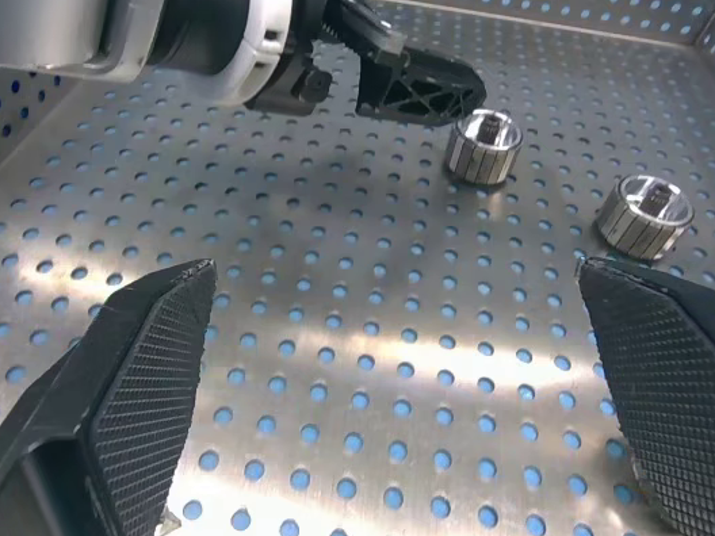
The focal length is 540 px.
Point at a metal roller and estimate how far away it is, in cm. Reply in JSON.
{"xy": [645, 214], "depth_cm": 24.8}
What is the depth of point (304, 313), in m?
0.223
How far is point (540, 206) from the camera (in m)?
0.286
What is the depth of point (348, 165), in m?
0.290
